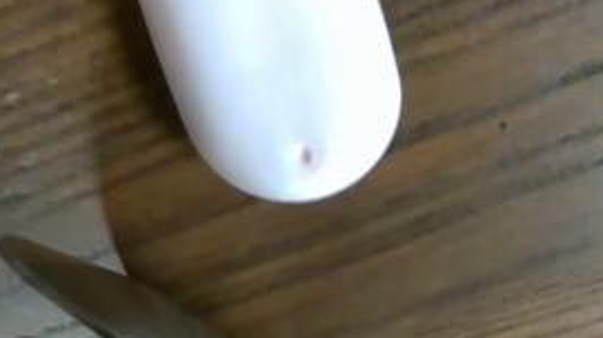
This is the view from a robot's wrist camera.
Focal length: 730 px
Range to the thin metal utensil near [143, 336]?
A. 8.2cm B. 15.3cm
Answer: A
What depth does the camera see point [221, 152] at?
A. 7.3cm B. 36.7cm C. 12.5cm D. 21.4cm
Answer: A
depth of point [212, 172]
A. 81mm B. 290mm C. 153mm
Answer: A
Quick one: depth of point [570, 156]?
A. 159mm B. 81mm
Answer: B
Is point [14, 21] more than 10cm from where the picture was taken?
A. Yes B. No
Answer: B
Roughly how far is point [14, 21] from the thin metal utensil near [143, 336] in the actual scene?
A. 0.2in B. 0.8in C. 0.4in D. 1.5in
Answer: D
